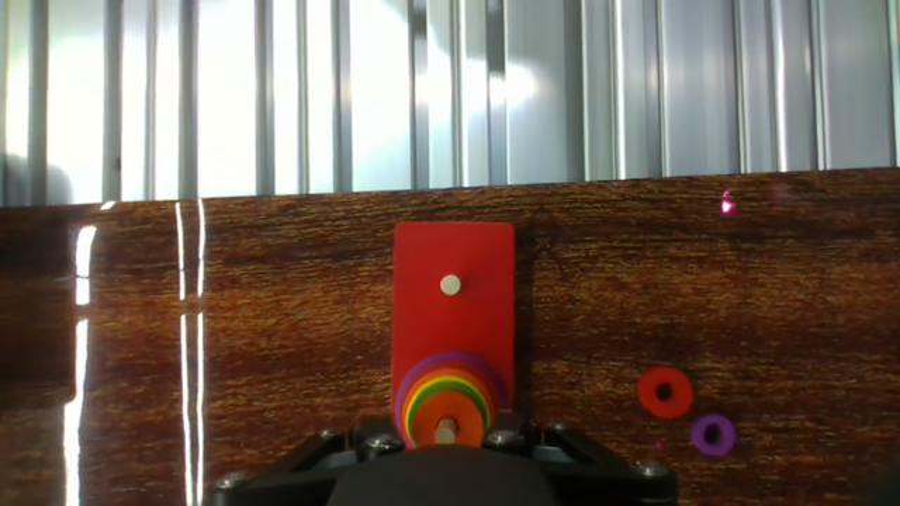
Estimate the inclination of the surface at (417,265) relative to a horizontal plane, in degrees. approximately 3°
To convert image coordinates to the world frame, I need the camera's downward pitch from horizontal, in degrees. approximately 86°
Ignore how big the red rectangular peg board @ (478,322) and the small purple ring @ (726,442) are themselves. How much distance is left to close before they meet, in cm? approximately 8.7 centimetres
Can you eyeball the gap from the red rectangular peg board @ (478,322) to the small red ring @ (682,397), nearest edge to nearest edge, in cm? approximately 6.0 centimetres
